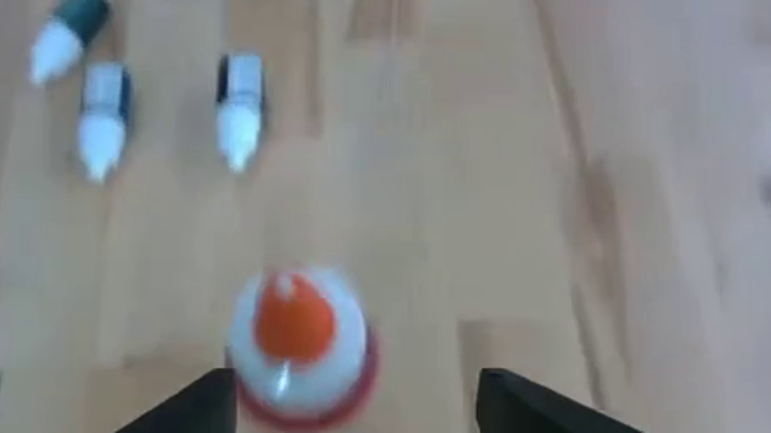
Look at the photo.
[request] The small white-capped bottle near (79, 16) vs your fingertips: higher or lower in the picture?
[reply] higher
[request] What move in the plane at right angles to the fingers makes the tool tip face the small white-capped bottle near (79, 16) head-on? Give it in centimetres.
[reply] 11.1 centimetres left, then 8.5 centimetres up
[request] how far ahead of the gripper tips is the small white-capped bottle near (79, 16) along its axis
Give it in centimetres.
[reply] roughly 17.0 centimetres
